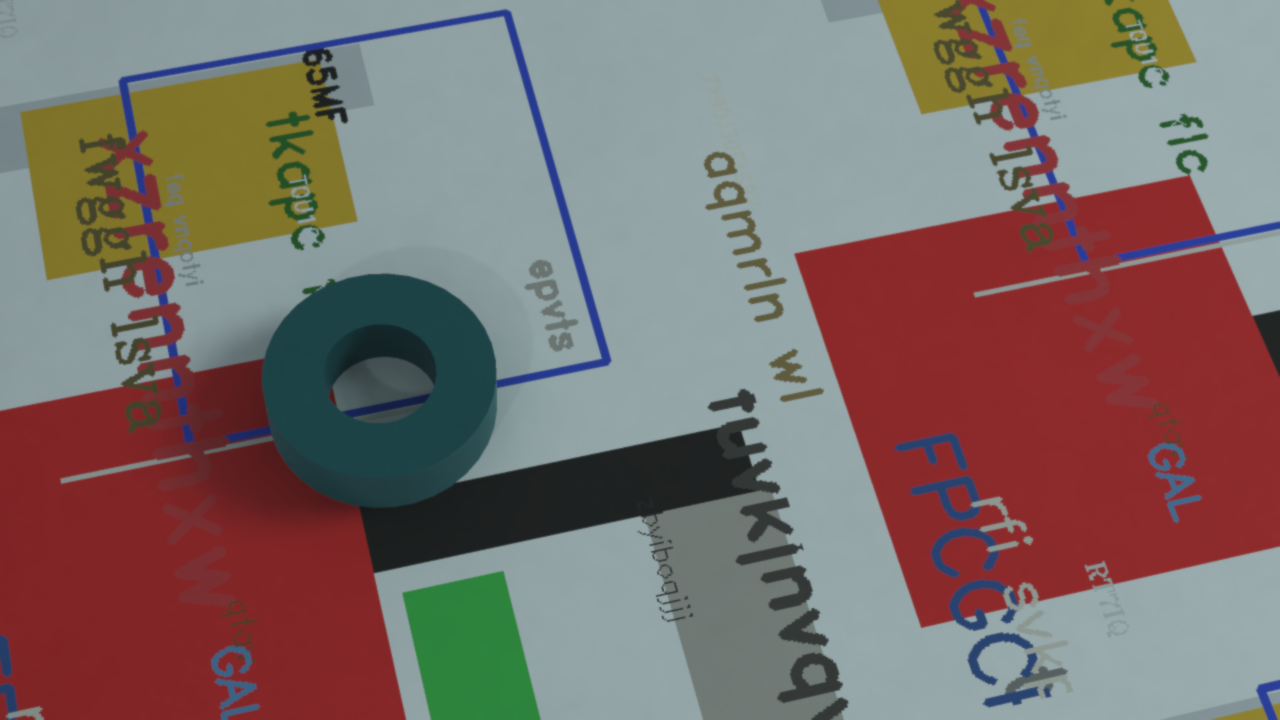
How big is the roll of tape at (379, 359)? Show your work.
True size ≈ 6.9 cm
Opposite edges: (379, 274), (379, 507)
Size in the image = 507 − 274 = 233 px
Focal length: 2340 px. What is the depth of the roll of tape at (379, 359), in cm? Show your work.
Distance = focal length × true size ÷ size in the image = 2340 × 6.9 ÷ 233 = 69.3 cm
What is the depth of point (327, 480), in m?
0.652
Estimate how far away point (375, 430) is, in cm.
65.2
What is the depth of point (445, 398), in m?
0.658
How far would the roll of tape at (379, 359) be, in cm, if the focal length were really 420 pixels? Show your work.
Distance = focal length × true size ÷ size in the image = 420 × 6.9 ÷ 233 = 12.4 cm
